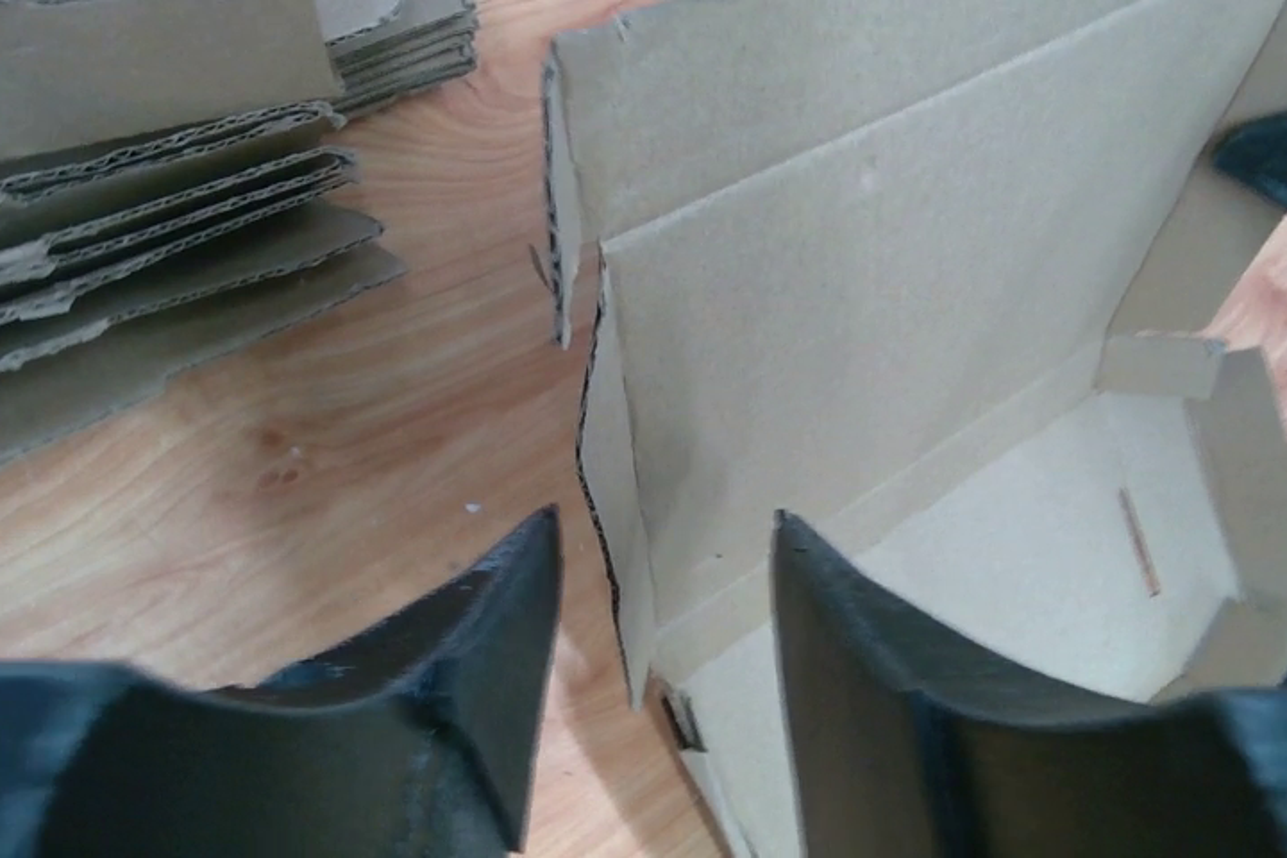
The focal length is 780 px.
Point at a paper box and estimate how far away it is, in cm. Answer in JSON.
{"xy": [898, 197], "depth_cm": 14.5}
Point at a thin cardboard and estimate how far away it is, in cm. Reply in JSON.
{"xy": [36, 403], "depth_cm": 14.4}
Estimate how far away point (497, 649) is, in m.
0.091
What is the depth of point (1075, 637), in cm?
30.4
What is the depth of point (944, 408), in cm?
22.9
